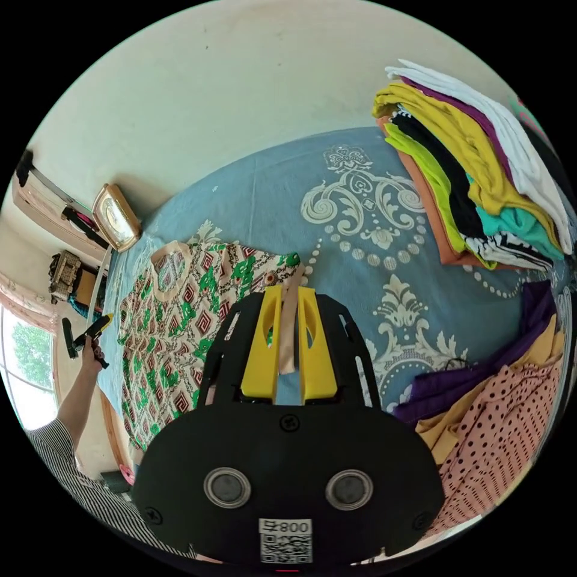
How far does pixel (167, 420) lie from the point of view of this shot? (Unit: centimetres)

Roughly 27.1 cm from the viewpoint.

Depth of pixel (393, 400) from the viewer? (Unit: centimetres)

Maybe 17.0 cm.

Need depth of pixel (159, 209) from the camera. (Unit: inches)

I'd estimate 25.2 in.

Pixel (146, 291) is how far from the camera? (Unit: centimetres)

I'd say 45.5 cm.

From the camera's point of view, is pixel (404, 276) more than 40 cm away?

No.

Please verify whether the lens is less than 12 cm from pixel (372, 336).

No.

